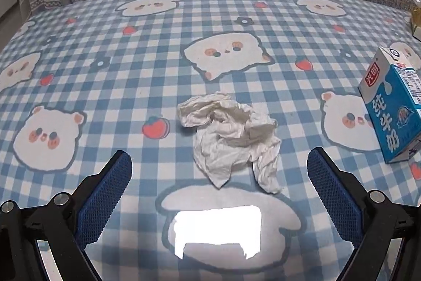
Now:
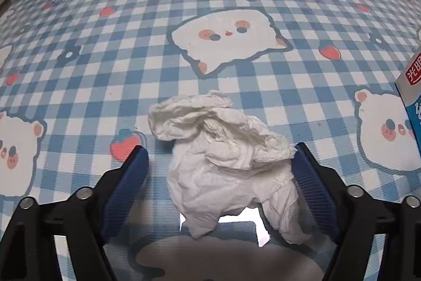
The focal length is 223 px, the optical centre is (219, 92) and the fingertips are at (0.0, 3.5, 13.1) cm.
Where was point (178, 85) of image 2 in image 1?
[191, 87]
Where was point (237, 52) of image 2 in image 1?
[233, 65]
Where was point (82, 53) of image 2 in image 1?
[112, 62]
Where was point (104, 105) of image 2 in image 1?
[135, 100]
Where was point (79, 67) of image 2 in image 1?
[111, 73]
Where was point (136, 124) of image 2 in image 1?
[161, 113]
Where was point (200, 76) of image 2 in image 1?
[207, 81]
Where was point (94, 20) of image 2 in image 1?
[119, 37]
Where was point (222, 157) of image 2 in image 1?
[227, 131]
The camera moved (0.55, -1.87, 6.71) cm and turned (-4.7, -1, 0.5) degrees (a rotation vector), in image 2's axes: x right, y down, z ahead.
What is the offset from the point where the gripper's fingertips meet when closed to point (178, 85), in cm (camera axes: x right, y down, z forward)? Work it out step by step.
In image 1: (191, 87)
Lens distortion: small
Corrected for the turn = (191, 87) rotated by (4.7, 1, -0.5) degrees = (195, 69)
Parallax in x = 195 - 178 = 17 px
Pixels from centre = 195 - 219 = -24 px
Depth = (focal length * move right - pixels from centre * move ahead) / parallax = (223 * 0.55 - (-24) * 6.71) / 17 = (122.65 - (-161.04)) / 17 = 283.69 / 17 = 16.7 cm
Right of the camera = (x - centre x) * depth / focal length = (178 - 219) * 16.7 / 223 = -3.1 cm
Down from the camera = (y - centre y) * depth / focal length = (85 - 92) * 16.7 / 223 = -0.5 cm
Offset = (right, down, depth) - fingertips = (-3.1, -0.5, 16.7) - (0.0, 3.5, 13.1) = (-3.1, -4.0, 3.6) cm
Between the fingers? no
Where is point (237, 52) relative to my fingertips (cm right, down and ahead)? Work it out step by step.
In image 1: (233, 65)
Lens distortion: small
Corrected for the turn = (233, 65) rotated by (4.7, 1, -0.5) degrees = (237, 46)
Parallax in y = 46 - 52 = -6 px, too small to triangulate
Estimated depth ~ 18.7 cm
Right of the camera = (x - centre x) * depth / focal length = (237 - 219) * 18.7 / 223 = 1.5 cm
Down from the camera = (y - centre y) * depth / focal length = (52 - 92) * 18.7 / 223 = -3.4 cm
Offset = (right, down, depth) - fingertips = (1.5, -3.4, 18.7) - (0.0, 3.5, 13.1) = (1.5, -6.9, 5.6) cm
Between the fingers? no
